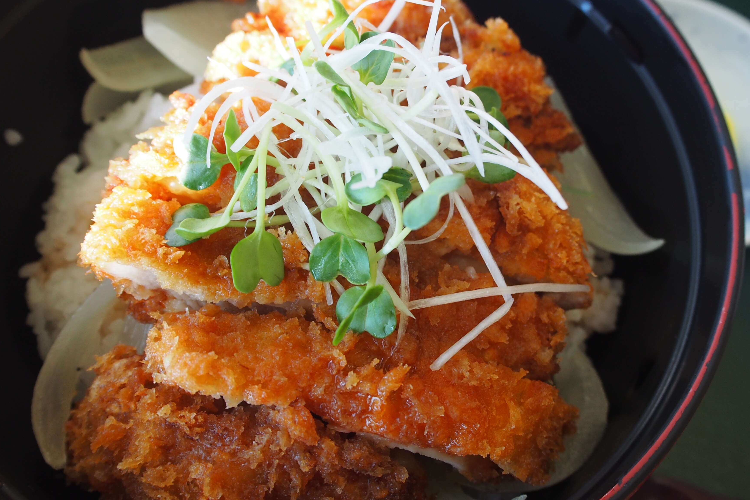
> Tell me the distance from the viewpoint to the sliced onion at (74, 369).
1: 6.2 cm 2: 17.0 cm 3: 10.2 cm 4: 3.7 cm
2
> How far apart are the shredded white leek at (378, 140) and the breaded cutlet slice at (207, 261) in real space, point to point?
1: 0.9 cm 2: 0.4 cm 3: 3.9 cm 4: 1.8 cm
3
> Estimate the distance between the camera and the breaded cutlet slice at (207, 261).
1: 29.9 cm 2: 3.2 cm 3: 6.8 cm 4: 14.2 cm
4
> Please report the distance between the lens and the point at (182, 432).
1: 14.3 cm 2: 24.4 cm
1
